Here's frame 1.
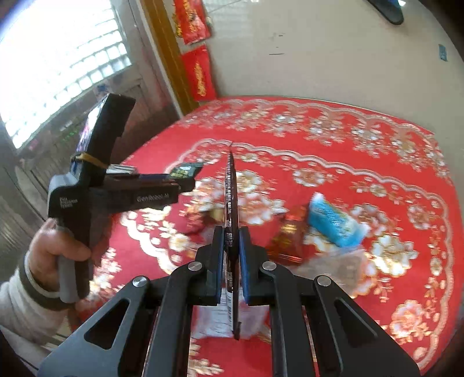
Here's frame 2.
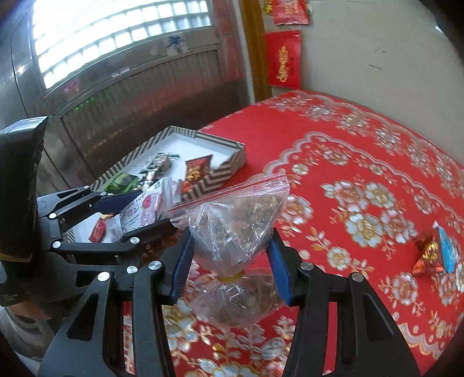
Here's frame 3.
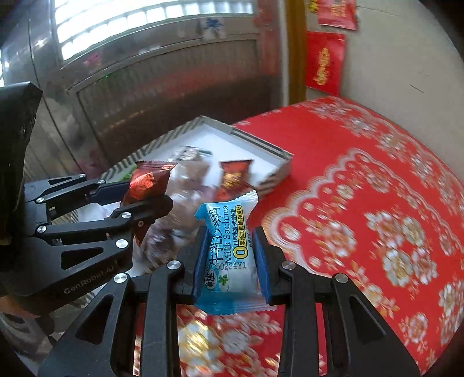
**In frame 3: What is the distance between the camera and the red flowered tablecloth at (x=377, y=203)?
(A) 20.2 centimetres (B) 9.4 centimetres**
(A)

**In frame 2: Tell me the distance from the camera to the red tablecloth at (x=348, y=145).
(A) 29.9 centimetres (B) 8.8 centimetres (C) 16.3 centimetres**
(A)

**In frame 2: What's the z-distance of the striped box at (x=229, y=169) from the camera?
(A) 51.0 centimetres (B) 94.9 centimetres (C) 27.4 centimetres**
(C)

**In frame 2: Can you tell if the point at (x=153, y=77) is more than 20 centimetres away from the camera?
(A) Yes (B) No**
(A)

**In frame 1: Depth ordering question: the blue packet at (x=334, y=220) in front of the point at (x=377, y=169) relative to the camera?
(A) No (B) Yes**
(B)

